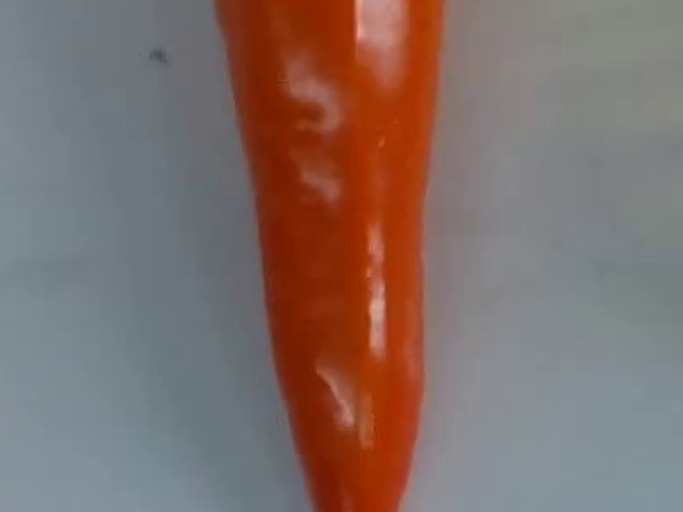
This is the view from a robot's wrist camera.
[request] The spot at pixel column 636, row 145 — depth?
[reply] 30 centimeters from the camera.
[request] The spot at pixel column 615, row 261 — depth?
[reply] 30 centimeters from the camera.
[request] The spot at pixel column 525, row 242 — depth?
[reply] 30 centimeters from the camera.
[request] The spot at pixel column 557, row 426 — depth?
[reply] 30 centimeters from the camera.
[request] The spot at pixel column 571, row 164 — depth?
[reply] 30 centimeters from the camera.
